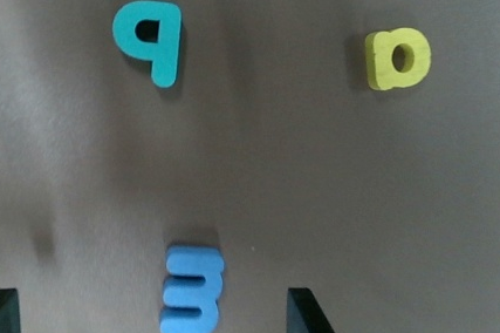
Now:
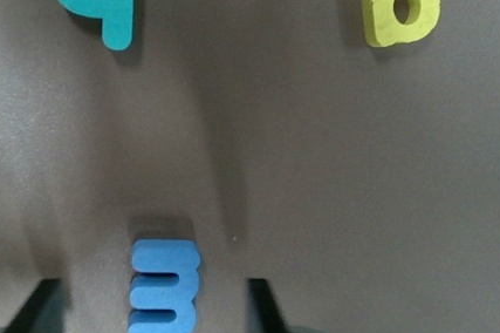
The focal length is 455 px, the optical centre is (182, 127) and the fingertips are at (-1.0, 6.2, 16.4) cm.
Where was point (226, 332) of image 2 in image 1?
[242, 329]
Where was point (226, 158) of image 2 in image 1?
[248, 180]
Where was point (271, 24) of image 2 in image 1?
[289, 68]
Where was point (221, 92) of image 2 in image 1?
[246, 123]
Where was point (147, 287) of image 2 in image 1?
[178, 288]
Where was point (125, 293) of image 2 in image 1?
[158, 292]
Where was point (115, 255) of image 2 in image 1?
[151, 258]
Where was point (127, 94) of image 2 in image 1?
[167, 123]
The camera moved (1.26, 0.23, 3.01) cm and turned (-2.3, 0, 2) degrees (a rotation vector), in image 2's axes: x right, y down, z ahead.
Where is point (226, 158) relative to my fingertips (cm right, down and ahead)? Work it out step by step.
Match in image 1: (248, 180)
Lens distortion: small
With the camera's turn undone = (248, 180) rotated by (2.3, 0, -2) degrees = (249, 159)
Disparity in x = 249 − 226 = 23 px
Pixels from centre = 249 − 182 = 67 px
Depth = (focal length × move right − pixels from centre × move ahead) / disparity = (455 × 1.26 − 67 × 3.01) / 23 = (573.3 − 201.67) / 23 = 371.63 / 23 = 16.2 cm
Right of the camera = (x − centre x) × depth / focal length = (226 − 182) × 16.2 / 455 = 1.6 cm
Down from the camera = (y − centre y) × depth / focal length = (158 − 127) × 16.2 / 455 = 1.1 cm
From the fingertips = (right, down, depth) − fingertips = (1.6, 1.1, 16.2) − (-1.0, 6.2, 16.4) = (2.6, -5.1, -0.2) cm
Between the fingers? no
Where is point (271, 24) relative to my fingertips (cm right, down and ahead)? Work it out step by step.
Match in image 1: (289, 68)
Lens distortion: small
With the camera's turn undone = (289, 68) rotated by (2.3, 0, -2) degrees = (287, 46)
Disparity in y = 46 − 24 = 22 px
Pixels from centre = 46 − 127 = -81 px
Depth = (focal length × move down − pixels from centre × move ahead) / disparity = (455 × 0.23 − (-81) × 3.01) / 22 = (104.65 − (-243.81)) / 22 = 348.46 / 22 = 15.8 cm
Right of the camera = (x − centre x) × depth / focal length = (271 − 182) × 15.8 / 455 = 3.1 cm
Down from the camera = (y − centre y) × depth / focal length = (24 − 127) × 15.8 / 455 = -3.6 cm
From the fingertips = (right, down, depth) − fingertips = (3.1, -3.6, 15.8) − (-1.0, 6.2, 16.4) = (4.1, -9.8, -0.6) cm
Between the fingers? no
